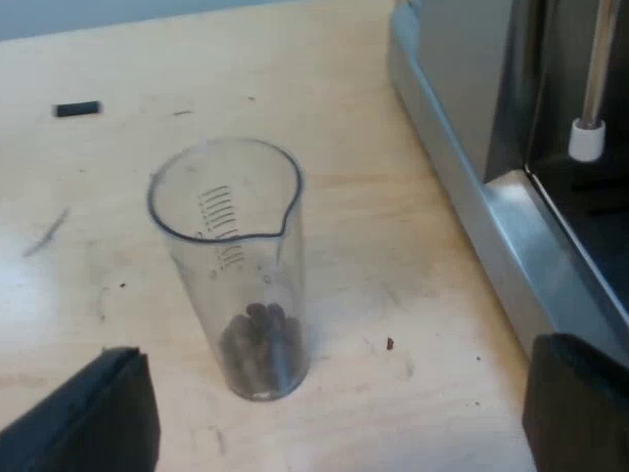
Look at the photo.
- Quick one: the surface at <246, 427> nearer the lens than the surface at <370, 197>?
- yes
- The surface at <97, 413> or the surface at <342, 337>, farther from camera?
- the surface at <342, 337>
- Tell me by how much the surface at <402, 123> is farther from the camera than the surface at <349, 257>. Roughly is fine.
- 79 mm
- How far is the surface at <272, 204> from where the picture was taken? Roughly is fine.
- 236 mm
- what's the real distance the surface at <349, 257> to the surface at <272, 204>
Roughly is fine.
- 104 mm
